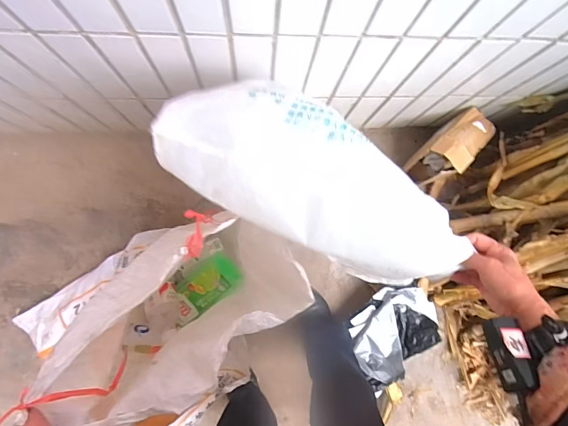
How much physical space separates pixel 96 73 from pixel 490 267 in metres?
0.692

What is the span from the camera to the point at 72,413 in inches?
16.47

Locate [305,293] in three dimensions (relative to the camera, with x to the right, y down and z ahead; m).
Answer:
(0.037, 0.129, 0.592)

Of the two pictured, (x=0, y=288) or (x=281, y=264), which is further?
(x=0, y=288)

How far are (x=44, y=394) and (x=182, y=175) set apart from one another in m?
0.278

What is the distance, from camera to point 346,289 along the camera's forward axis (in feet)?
3.208

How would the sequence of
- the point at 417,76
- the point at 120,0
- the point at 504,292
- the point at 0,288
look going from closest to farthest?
the point at 504,292, the point at 120,0, the point at 417,76, the point at 0,288

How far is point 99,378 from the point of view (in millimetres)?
466

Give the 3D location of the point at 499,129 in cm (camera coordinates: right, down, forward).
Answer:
(52.7, -20.4, 86.2)

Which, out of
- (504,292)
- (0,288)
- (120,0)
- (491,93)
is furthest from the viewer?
(0,288)

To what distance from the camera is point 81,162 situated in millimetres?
1001

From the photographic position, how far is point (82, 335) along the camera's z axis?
44.5cm

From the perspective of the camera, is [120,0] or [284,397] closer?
[120,0]

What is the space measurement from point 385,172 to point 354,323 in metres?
0.612

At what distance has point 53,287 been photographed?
99.7cm

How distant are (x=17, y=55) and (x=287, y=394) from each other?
940 millimetres

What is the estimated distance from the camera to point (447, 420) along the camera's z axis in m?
0.996

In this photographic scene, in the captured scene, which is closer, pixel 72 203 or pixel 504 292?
pixel 504 292

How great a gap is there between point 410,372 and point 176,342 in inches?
28.07

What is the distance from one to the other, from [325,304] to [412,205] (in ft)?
1.940

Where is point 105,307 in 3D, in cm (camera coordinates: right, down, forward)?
(-22.4, 11.9, 48.7)

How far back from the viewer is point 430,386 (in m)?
1.004

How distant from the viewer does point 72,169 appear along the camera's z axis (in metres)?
1.002
